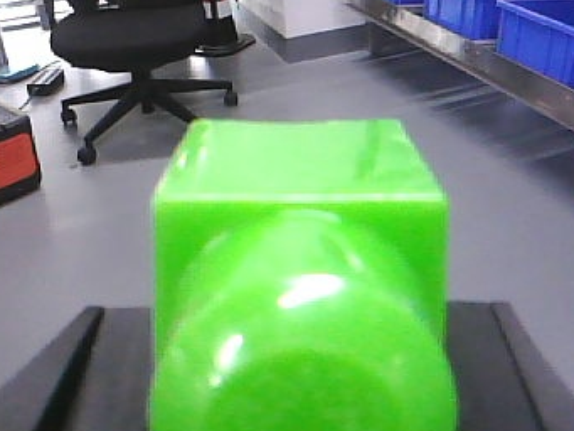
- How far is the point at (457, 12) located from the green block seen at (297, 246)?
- 256.1cm
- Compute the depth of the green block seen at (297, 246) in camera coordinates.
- 8.8cm
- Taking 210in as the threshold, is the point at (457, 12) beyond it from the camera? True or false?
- false
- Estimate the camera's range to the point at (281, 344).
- 8.0cm
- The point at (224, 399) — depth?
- 8.0cm
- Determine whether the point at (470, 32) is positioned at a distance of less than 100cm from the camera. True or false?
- false
